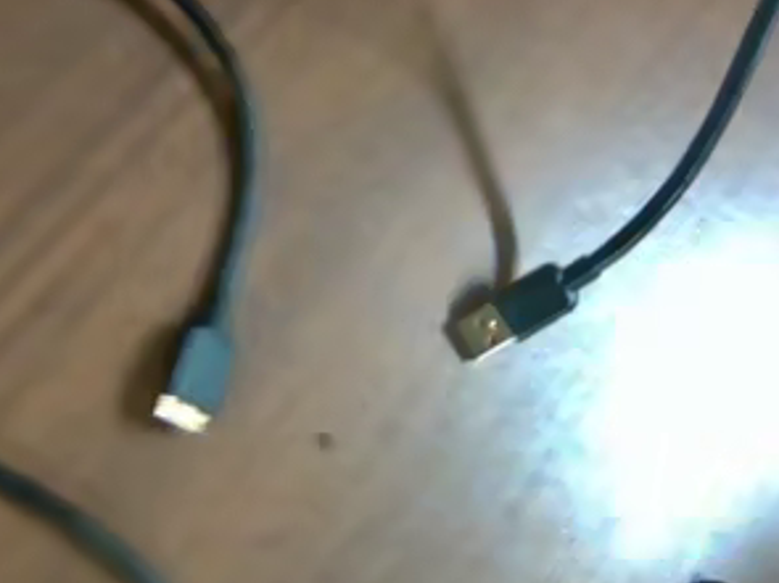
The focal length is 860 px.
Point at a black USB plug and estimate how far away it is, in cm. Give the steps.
Position in the image: (532, 302)
Edges: (457, 349), (564, 282)
Apparent span = sqrt((564 - 457)^2 + (349 - 282)^2) = 126 px
Real span ≈ 3.8 cm
Depth = focal length * real span / apparent span = 860 * 3.8 / 126 = 25.9 cm
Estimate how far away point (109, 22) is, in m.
0.242
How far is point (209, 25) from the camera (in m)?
0.245
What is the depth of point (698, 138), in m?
0.271
